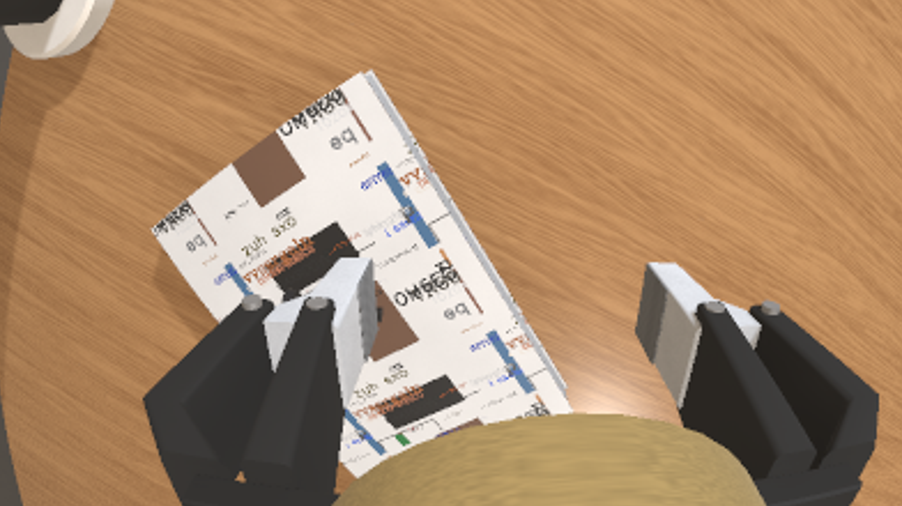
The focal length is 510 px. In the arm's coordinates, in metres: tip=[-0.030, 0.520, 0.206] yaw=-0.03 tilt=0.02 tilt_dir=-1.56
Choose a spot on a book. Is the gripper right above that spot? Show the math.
Book: at (419, 265)
Spot straight below the gripper: (495, 185)
Offset right in the image ≈ -0.035 m
Offset up in the image ≈ -0.032 m
Image right, in the arm's axes = (cos(yaw), sin(yaw)) = (cos(-0.03), sin(-0.03)) = (1.000, -0.030)
Image up, in the arm's axes = (-sin(yaw), cos(yaw)) = (0.030, 1.000)
Move = offset right × image right + offset up × image up = -0.035 × (1.000, -0.030) + (-0.032) × (0.030, 1.000) = (-0.036, -0.031) m
Target = tip + move = (-0.030, 0.520) + (-0.036, -0.031) = (-0.066, 0.489) m
Distance to move = √((-0.036)² + (-0.031)²) = 0.048 m
Lined up (within 0.02 m)? 0.048 ≥ 0.02, so no
